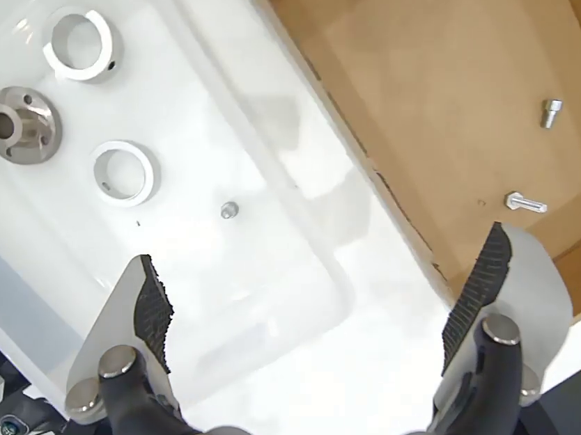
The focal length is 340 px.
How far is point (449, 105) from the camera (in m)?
0.256
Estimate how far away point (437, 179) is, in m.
0.271
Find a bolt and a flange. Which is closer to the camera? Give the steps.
Bolt: pixel (228, 209), depth ≈ 26.9 cm
Flange: pixel (24, 124), depth ≈ 22.6 cm
Depths: 22.6 < 26.9
Closer: flange
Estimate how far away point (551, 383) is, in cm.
33.7
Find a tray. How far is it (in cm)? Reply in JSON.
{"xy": [260, 279], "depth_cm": 28.9}
